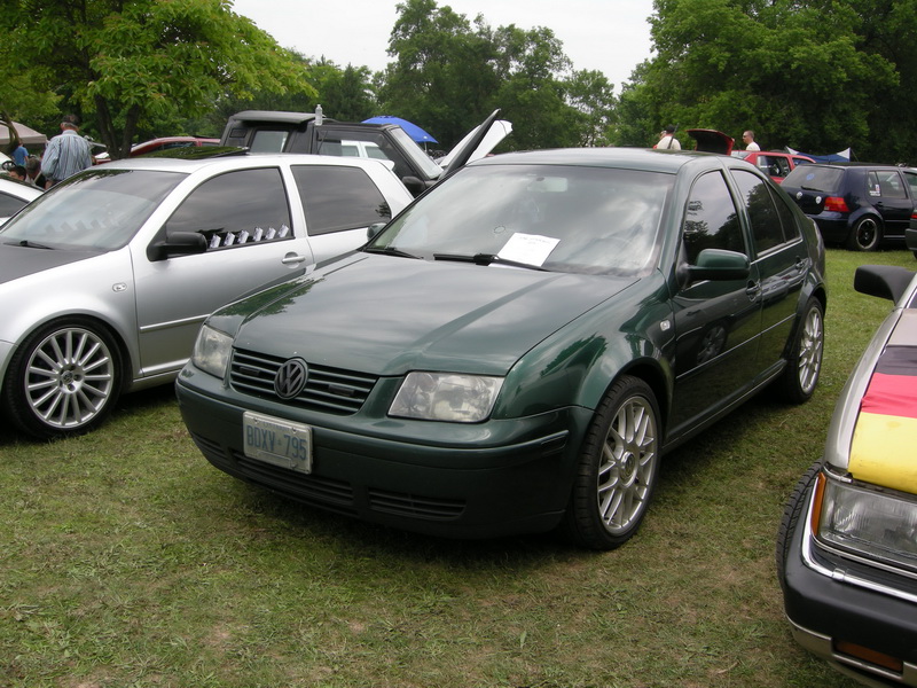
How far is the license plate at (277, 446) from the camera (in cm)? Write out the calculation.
Edge pixels: (242, 434), (312, 451)
Physical size ≈ 23.2 cm
Apparent size = √((312 − 242)² + (451 − 434)²) = 72 px
Focal length ≈ 950 px
Distance = focal length × physical size ÷ apparent size = 950 × 23.2 ÷ 72 = 306.1 cm
